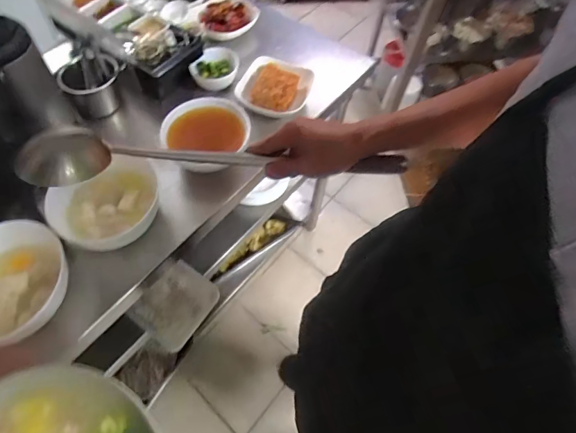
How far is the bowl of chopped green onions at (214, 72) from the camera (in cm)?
87.7
